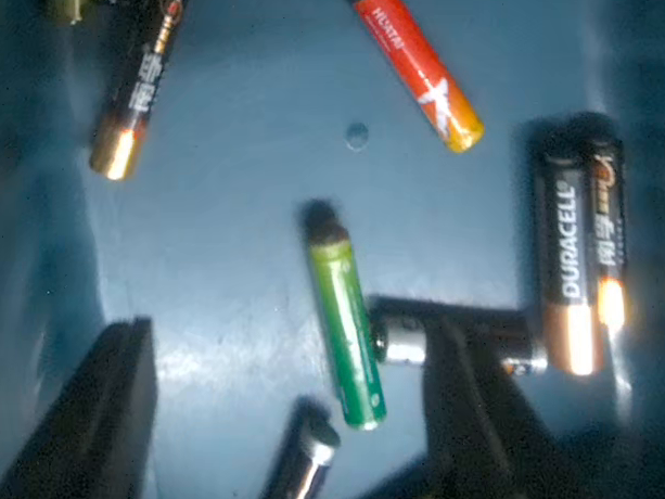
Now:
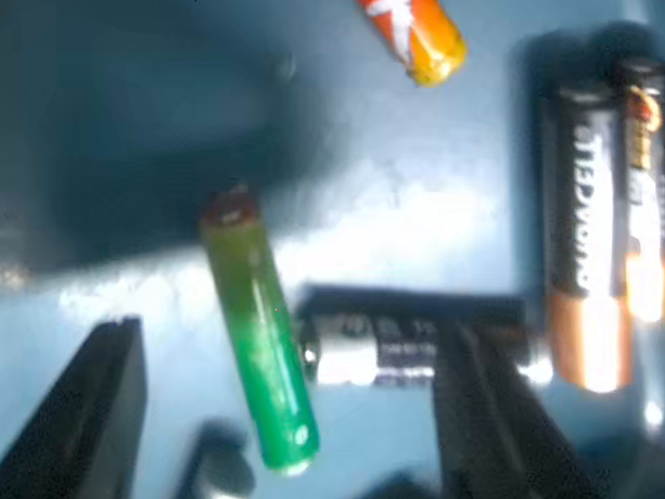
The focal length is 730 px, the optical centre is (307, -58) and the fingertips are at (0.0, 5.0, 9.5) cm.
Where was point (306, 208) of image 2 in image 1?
[378, 236]
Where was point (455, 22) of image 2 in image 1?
[476, 109]
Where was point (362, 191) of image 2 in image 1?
[415, 225]
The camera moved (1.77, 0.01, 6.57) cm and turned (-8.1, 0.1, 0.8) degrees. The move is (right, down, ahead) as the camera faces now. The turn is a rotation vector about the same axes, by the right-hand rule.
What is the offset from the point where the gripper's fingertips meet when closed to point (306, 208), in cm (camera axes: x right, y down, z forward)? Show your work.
Same point in image 1: (378, 236)
Lens distortion: small, but non-square pixels can throw off triangulation
Depth ≈ 12.2 cm
Right of the camera ≈ 0.0 cm
Down from the camera ≈ 4.2 cm
From the fingertips = (right, down, depth) − fingertips = (0.0, 4.2, 12.2) − (0.0, 5.0, 9.5) = (0.0, -0.8, 2.7) cm
Is that point where the fingertips would close? no
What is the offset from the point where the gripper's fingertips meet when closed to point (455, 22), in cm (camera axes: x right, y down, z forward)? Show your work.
Same point in image 1: (476, 109)
Lens distortion: small, but non-square pixels can throw off triangulation
Depth ≈ 12.3 cm
Right of the camera = (x − centre x) × depth ÷ focal length = (455 − 307) × 12.3 ÷ 730 = 2.5 cm
Down from the camera = (y − centre y) × depth ÷ focal length = (22 − (-58)) × 12.3 ÷ 730 = 1.3 cm
From the fingertips = (right, down, depth) − fingertips = (2.5, 1.3, 12.3) − (0.0, 5.0, 9.5) = (2.5, -3.7, 2.8) cm
Is that point where the fingertips would close? no
